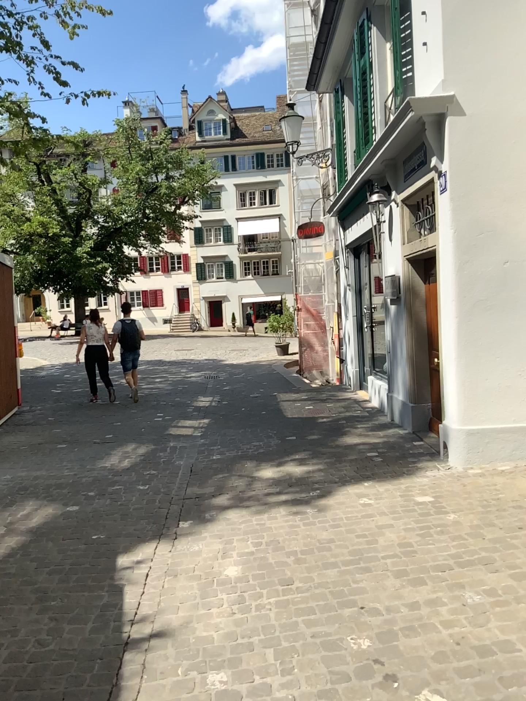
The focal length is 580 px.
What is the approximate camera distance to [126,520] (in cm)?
416

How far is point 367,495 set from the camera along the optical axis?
4223 millimetres

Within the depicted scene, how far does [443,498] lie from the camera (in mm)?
4012

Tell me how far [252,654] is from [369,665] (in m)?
0.49

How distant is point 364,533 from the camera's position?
3520mm

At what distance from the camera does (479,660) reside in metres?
2.23

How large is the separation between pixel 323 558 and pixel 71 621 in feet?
4.43

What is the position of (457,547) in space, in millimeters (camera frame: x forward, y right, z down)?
(3195, 1070, 1103)

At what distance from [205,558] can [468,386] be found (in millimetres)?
2659

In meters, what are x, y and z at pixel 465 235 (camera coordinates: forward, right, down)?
(4.80, 1.68, -0.94)

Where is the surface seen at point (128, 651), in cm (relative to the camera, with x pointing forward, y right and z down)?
(255, -60, 134)

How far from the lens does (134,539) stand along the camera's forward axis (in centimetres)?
381

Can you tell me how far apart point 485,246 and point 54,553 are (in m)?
3.96

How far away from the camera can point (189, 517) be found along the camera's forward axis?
4.16 metres

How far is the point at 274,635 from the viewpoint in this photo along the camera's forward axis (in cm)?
254

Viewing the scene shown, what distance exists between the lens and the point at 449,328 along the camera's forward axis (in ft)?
16.1
